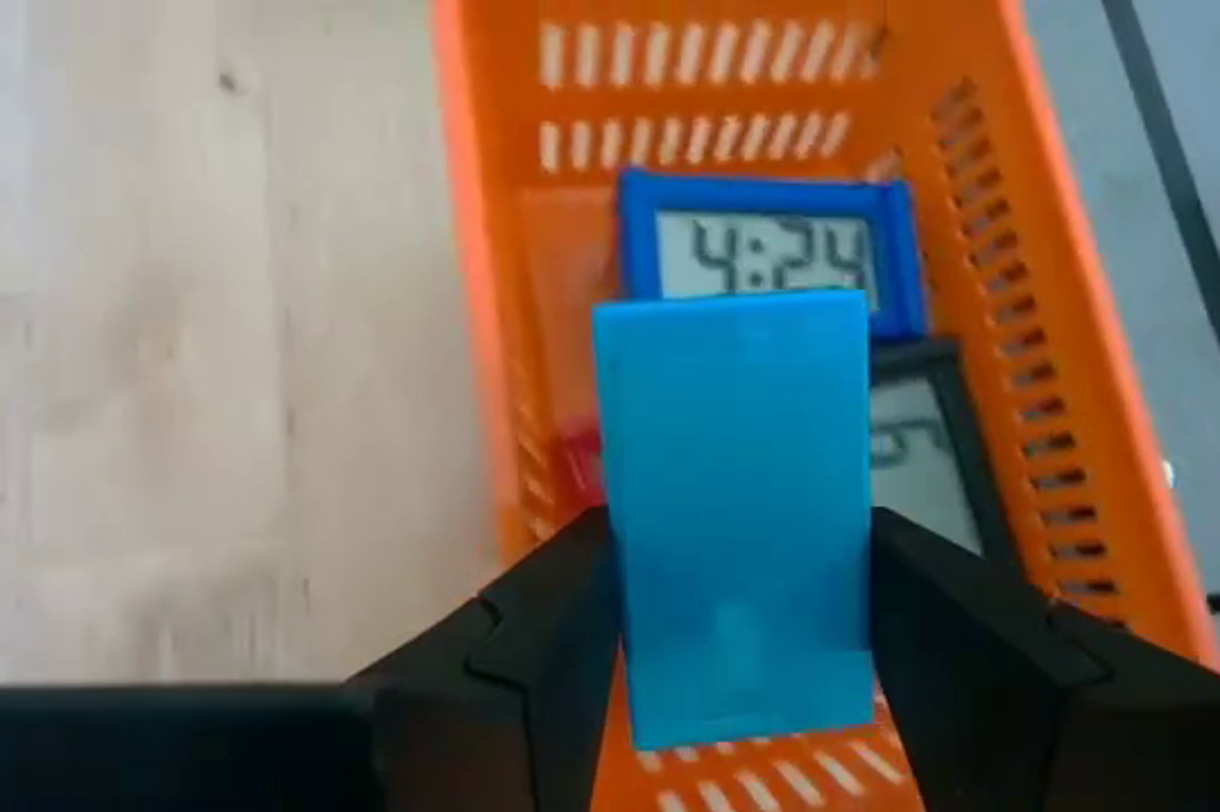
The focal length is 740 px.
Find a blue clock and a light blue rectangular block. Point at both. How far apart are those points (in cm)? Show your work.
Blue clock: at (770, 238), depth ~ 15.1 cm
Light blue rectangular block: at (736, 498), depth ~ 9.4 cm
Difference in the image plane ~ 4.8 cm
Depth difference = 15.1 - 9.4 = 5.7 cm
Straight-line distance = sqrt(difference in the image plane**2 + depth difference**2) = sqrt(4.8**2 + 5.7**2) = 7.5 cm
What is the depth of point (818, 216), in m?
0.155
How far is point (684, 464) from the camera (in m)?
0.092
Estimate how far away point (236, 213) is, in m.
0.163
